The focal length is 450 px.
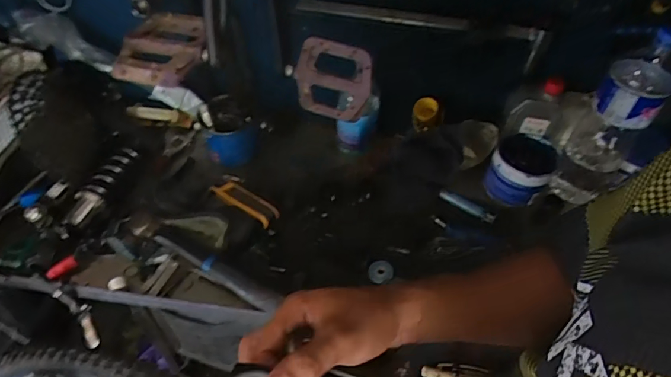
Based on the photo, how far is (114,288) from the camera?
2.121ft

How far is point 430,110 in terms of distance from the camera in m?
0.804

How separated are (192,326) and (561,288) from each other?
53.7cm

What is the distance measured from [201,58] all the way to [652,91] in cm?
58.2

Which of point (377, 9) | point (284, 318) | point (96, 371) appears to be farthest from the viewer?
point (96, 371)

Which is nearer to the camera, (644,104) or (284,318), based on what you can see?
(284,318)

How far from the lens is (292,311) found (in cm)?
34.5

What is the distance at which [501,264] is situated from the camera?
44.9 centimetres

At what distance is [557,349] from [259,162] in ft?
1.996

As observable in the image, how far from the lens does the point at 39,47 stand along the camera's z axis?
797 millimetres

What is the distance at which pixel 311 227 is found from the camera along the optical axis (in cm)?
73.3

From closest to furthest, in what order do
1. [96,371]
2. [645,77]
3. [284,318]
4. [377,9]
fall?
1. [284,318]
2. [645,77]
3. [377,9]
4. [96,371]

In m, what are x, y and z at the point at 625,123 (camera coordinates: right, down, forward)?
(0.413, -0.093, 0.645)

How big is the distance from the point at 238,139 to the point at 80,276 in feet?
1.074

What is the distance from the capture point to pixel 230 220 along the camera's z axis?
2.351ft

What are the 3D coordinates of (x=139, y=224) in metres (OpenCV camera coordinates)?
(-0.301, 0.056, 0.694)

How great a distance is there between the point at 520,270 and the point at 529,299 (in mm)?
28

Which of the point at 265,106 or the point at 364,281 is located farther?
the point at 265,106

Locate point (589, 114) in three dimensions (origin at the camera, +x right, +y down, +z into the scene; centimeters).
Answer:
(42.0, -12.3, 74.8)

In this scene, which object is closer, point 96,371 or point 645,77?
point 645,77

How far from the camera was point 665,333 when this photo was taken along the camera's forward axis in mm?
215

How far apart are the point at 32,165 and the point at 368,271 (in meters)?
0.521

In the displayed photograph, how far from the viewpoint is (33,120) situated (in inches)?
26.44
